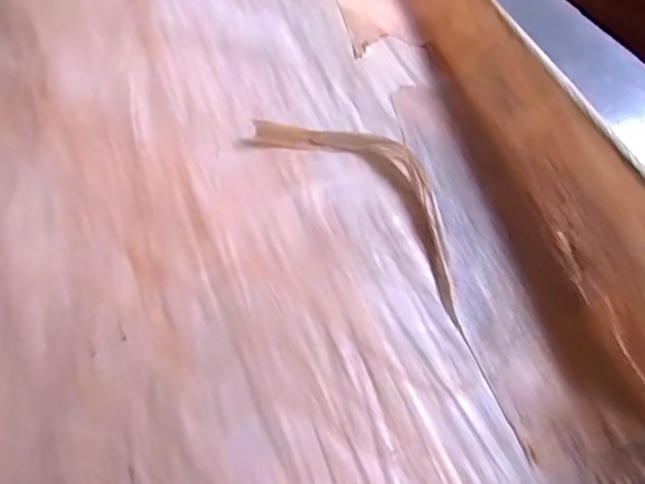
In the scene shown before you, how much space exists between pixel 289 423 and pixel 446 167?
0.479 m

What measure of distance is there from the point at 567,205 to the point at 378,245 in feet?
0.923

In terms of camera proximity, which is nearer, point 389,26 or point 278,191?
point 278,191

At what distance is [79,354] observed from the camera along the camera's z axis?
29.18 inches

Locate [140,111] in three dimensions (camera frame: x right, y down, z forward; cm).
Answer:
(-32.9, -23.6, 100.7)

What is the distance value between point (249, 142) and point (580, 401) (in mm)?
636

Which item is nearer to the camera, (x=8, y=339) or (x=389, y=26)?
(x=8, y=339)

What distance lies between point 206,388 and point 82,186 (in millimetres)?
415

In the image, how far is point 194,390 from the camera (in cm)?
70.4

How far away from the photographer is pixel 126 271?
31.76 inches

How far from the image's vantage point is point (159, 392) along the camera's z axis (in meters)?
0.705

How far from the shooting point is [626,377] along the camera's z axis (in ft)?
2.269

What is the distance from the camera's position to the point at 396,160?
3.005ft

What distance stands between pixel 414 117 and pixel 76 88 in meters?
0.628

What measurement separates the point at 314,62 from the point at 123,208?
46.2 centimetres

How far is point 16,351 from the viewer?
750 millimetres

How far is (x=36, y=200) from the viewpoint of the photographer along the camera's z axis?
0.881 metres

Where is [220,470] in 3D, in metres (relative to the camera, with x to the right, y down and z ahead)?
(-0.118, 0.265, 0.645)

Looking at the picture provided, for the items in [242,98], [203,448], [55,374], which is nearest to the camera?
[203,448]

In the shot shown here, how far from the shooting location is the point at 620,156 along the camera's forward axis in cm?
73.5

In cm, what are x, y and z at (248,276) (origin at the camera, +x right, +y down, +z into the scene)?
(-10.5, 4.9, 79.6)

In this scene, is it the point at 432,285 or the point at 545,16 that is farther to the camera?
the point at 545,16

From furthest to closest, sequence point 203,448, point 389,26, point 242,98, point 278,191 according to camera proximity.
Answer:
point 389,26 > point 242,98 > point 278,191 > point 203,448
